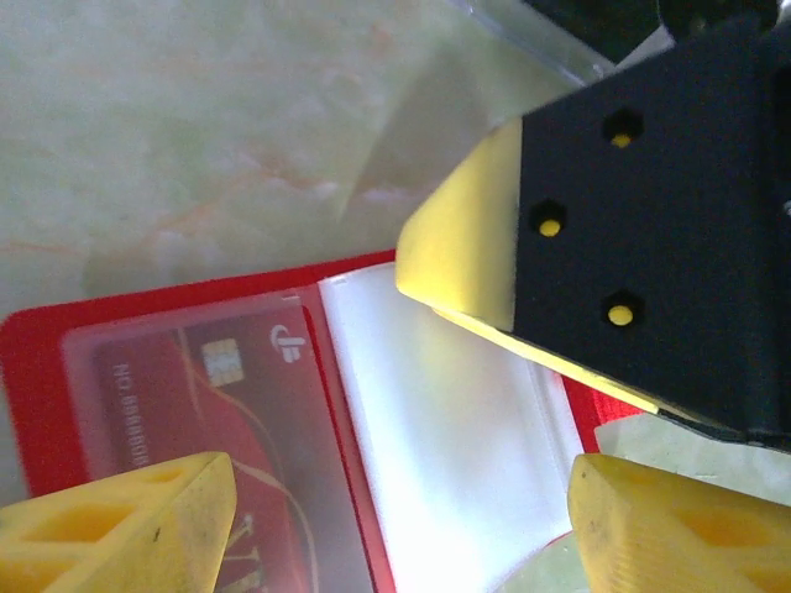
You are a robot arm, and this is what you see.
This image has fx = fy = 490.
From the fingertips, the distance to the red credit card at (210, 395) comes to 2.1 inches.
Aiming the tool tip at the holder at (37, 358) without moving forward requires 3.3 inches left and 0.2 inches up.
The along-axis distance from the fingertips to the holder at (37, 358) works out to 0.7 inches.
